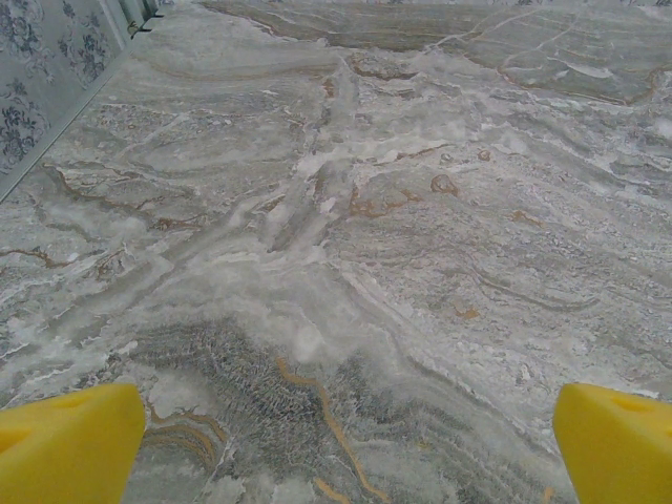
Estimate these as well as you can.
For this image, is the camera closer to the spot at x=278, y=457 or not, when compared with the spot at x=570, y=310?
A. No
B. Yes
=> B
which is deeper the spot at x=269, y=302 or the spot at x=316, y=54
A. the spot at x=269, y=302
B. the spot at x=316, y=54
=> B
Estimate the extra distance from the camera to the spot at x=316, y=43 compared with the spot at x=163, y=176.
A. 0.056 m
B. 0.085 m
=> B
Report the depth value at the spot at x=360, y=56.
A. 0.532 m
B. 1.728 m
C. 0.295 m
D. 0.958 m
=> C
